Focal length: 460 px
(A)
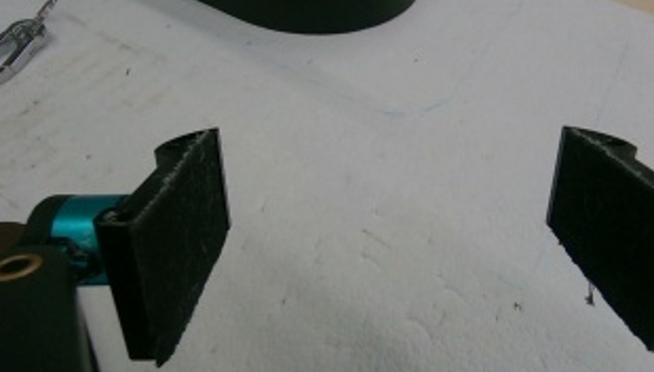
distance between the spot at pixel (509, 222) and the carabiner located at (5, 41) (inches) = 11
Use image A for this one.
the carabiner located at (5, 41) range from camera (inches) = 10
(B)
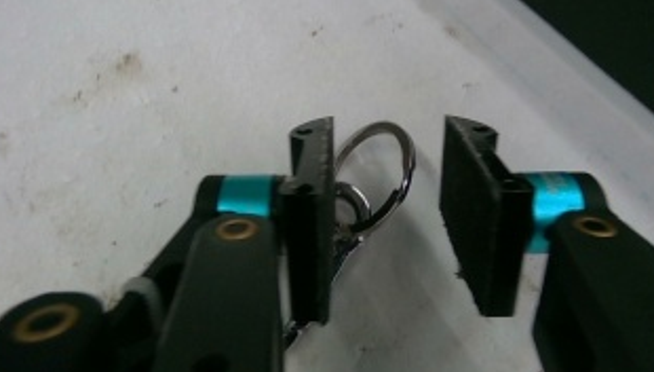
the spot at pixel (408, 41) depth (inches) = 5
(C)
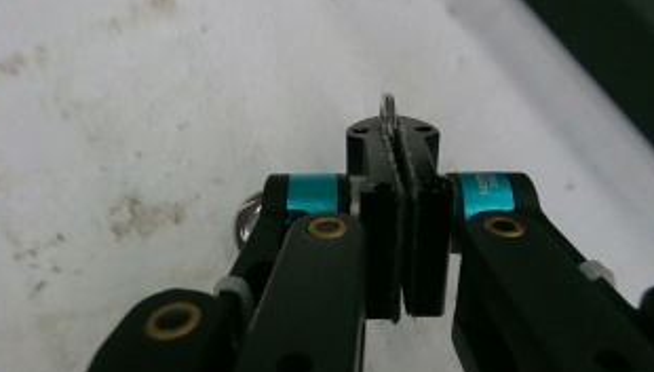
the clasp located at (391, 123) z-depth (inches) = 4
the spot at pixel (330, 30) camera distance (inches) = 6
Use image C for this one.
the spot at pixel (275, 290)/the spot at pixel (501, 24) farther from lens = spot at pixel (501, 24)
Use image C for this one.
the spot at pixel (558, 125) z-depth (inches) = 5
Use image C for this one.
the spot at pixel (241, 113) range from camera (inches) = 6
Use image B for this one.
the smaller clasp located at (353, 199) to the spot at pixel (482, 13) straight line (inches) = 3
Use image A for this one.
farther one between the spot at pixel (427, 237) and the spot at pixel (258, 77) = spot at pixel (258, 77)
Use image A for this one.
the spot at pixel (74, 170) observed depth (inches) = 8
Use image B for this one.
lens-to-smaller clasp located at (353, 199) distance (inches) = 5
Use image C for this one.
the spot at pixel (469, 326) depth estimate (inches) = 3
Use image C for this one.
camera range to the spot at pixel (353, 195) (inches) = 4
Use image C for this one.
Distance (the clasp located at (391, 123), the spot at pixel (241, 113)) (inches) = 2
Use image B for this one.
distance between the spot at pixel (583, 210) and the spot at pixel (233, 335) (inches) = 2
